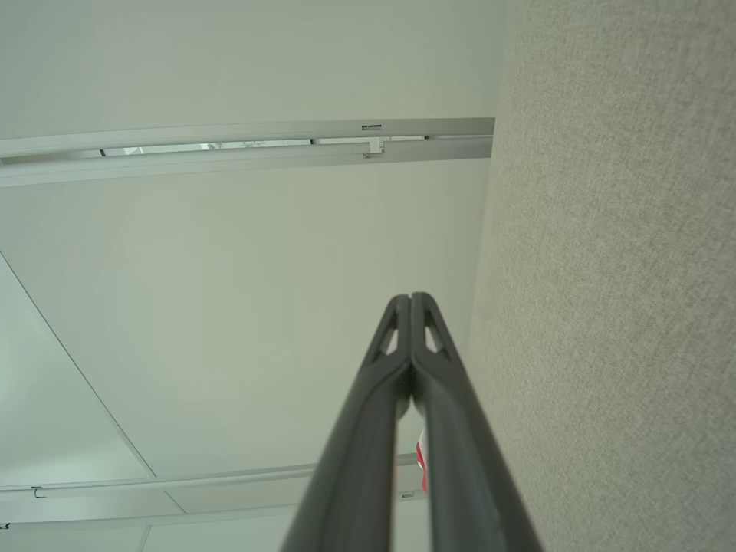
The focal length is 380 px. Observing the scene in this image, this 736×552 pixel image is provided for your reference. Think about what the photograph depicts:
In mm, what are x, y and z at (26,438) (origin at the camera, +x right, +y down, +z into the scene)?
(-949, 453, 1087)

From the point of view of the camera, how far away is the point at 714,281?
0.134 m

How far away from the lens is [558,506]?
26.7cm

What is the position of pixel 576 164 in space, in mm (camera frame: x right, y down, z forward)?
(130, -69, 225)

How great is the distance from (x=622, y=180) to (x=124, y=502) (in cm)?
157.2

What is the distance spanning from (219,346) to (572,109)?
89.5cm

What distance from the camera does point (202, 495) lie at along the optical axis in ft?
3.994

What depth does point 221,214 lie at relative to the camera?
2.500ft

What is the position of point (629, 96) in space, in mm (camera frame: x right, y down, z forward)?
(130, -90, 176)

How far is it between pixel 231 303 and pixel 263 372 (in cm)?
21.8

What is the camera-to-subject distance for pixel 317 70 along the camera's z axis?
2.074 ft

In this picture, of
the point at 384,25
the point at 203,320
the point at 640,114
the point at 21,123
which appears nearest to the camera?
the point at 640,114

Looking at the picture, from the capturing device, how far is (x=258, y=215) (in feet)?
2.504

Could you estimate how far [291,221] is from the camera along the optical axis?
770 mm

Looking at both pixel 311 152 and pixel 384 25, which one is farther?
pixel 311 152

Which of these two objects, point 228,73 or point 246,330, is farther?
point 246,330

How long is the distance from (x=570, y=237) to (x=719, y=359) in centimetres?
11.7

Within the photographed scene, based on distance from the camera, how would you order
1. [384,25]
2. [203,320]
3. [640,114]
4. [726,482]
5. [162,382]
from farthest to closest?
[162,382], [203,320], [384,25], [640,114], [726,482]

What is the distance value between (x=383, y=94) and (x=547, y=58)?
1.412 ft

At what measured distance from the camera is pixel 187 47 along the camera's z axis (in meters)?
0.616

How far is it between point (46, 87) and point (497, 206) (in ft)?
2.503

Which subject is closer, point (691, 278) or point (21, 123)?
point (691, 278)

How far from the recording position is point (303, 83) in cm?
64.4
